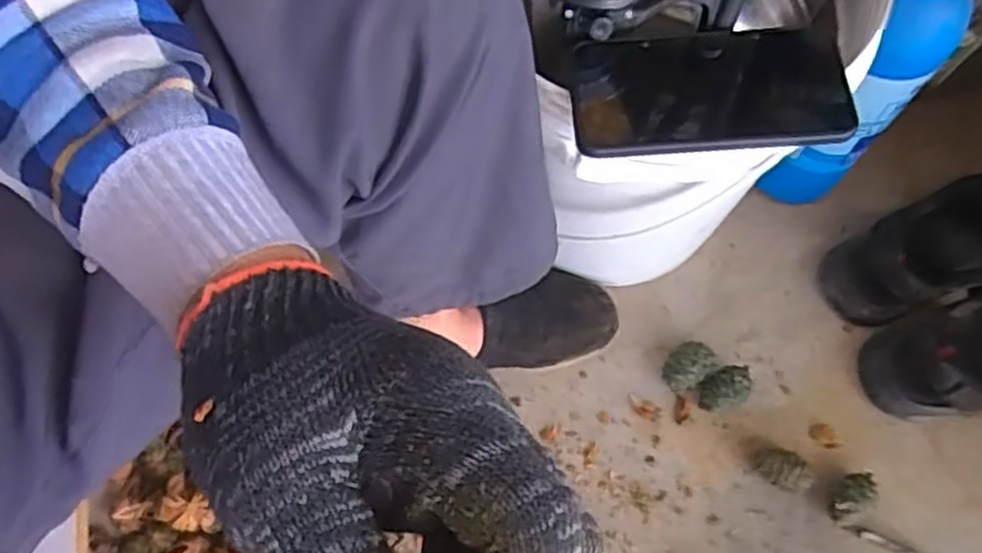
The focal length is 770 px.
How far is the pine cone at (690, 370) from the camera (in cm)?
74.1
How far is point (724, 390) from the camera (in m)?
0.717
